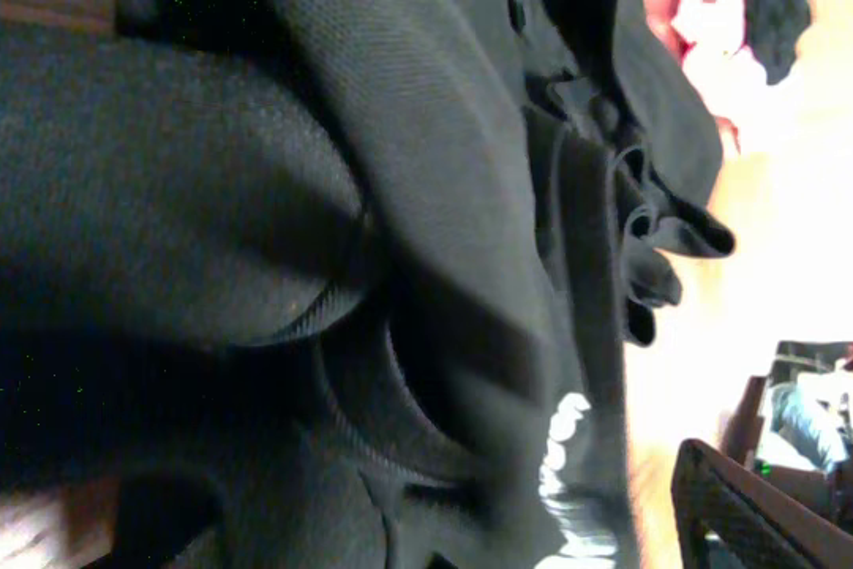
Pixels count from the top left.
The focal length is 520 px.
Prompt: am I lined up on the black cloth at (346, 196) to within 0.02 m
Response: No

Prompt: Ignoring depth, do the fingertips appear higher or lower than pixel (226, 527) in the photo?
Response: Higher.

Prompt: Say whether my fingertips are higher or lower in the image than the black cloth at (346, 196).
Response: Lower.

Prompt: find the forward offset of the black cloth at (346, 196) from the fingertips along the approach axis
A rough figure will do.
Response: About 1 cm.

